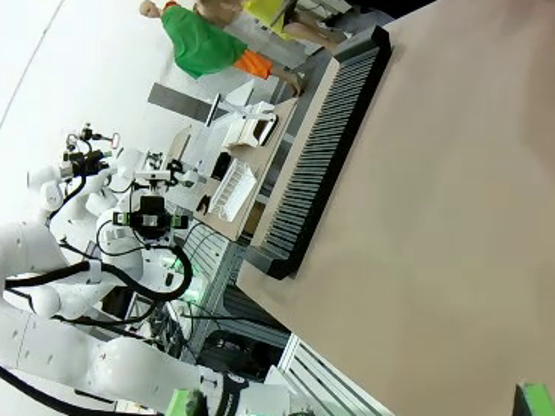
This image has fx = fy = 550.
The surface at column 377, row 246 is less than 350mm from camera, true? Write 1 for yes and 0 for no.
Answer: 0
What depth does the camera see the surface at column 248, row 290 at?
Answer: approx. 1116mm
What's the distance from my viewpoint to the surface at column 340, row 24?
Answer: approx. 4775mm
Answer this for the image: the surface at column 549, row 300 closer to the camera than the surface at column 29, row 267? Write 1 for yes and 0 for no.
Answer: 1
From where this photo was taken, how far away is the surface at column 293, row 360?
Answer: approx. 1139mm
